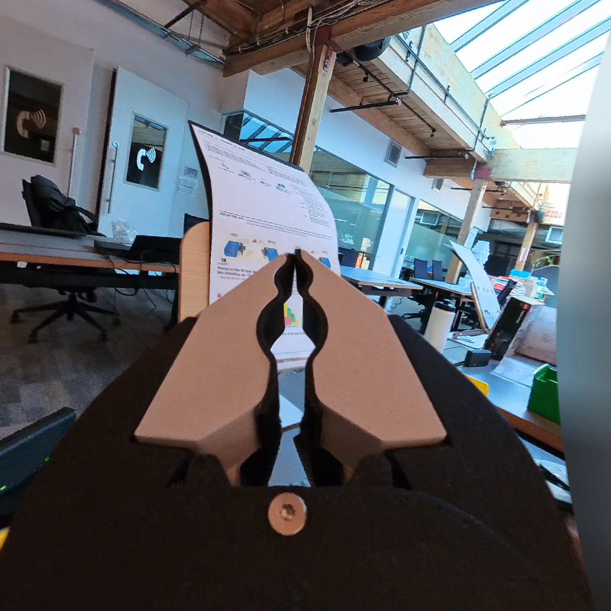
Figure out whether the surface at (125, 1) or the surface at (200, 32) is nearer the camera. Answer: The surface at (125, 1)
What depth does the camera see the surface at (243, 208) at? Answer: Approx. 0.52 m
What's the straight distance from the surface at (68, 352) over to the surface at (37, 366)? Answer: Approx. 0.21 m
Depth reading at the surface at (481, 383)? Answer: Approx. 0.82 m
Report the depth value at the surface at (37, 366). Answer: Approx. 1.85 m
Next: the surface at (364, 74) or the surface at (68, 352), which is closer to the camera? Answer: The surface at (68, 352)
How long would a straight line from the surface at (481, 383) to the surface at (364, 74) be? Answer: Approx. 5.06 m
